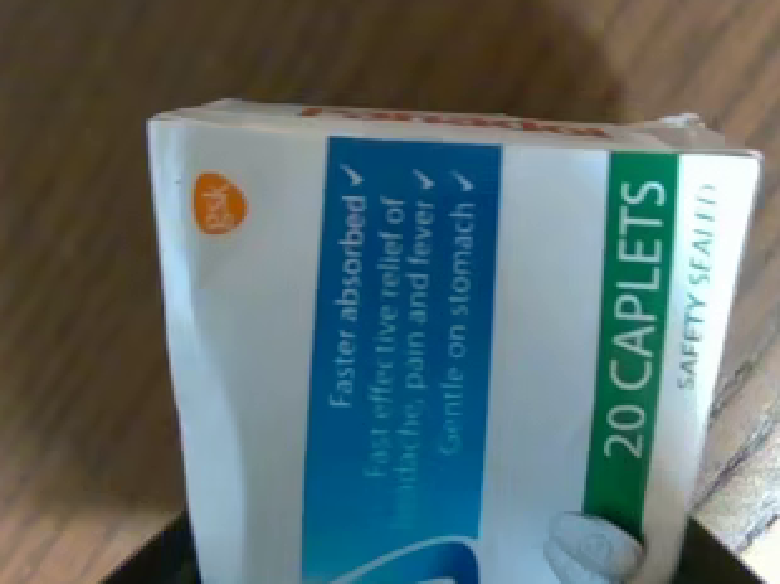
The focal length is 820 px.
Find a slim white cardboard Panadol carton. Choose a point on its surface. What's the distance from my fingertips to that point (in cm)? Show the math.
Where the fingertips would meet: pixel (433, 555), depth ~ 9.5 cm
Slim white cardboard Panadol carton: pixel (451, 275), depth ~ 6.6 cm
Ahead = object depth - fingertip depth = 6.6 - 9.5 = -2.9 cm
Right of the fingertips ~ 0.2 cm
Down from the fingertips ~ -3.3 cm
Distance = sqrt(ahead**2 + right**2 + down**2) = sqrt((-2.9)**2 + 0.2**2 + (-3.3)**2) = 4.4 cm
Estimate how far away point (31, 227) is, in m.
0.11
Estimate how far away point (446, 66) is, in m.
0.10
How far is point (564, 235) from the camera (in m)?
0.07
